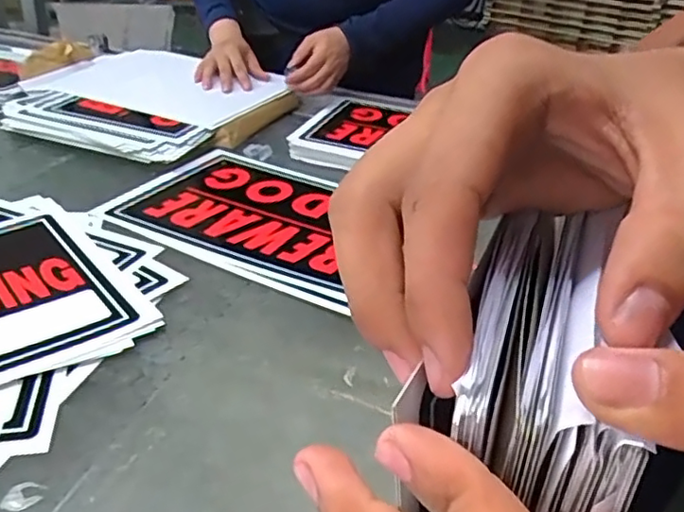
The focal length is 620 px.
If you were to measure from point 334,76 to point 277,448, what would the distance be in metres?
0.73

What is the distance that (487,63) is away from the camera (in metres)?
0.17

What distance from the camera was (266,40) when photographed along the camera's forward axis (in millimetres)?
1134

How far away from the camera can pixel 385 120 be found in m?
1.04

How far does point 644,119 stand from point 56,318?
19.82 inches

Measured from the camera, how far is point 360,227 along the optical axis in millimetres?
165

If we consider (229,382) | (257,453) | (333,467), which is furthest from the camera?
(229,382)

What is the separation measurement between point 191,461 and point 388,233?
32.1 cm

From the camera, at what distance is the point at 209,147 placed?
2.943 feet

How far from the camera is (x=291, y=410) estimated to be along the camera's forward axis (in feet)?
1.57

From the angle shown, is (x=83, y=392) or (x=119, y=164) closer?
(x=83, y=392)

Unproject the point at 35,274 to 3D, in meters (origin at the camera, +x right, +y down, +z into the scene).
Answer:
(-0.299, 0.018, 0.608)

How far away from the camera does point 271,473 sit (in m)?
0.42

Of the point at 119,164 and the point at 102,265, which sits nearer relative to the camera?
the point at 102,265

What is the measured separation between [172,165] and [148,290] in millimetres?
286

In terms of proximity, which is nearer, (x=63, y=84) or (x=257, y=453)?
(x=257, y=453)

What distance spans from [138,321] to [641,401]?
0.48 m

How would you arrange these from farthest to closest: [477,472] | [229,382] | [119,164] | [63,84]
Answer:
[63,84]
[119,164]
[229,382]
[477,472]

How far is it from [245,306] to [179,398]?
135 millimetres

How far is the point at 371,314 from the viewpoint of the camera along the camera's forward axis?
162 millimetres

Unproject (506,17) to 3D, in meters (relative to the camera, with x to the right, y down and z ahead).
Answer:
(0.525, -0.761, 2.009)

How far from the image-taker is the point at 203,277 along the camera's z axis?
0.62m

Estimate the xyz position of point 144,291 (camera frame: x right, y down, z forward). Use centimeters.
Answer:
(-18.9, 3.4, 59.5)
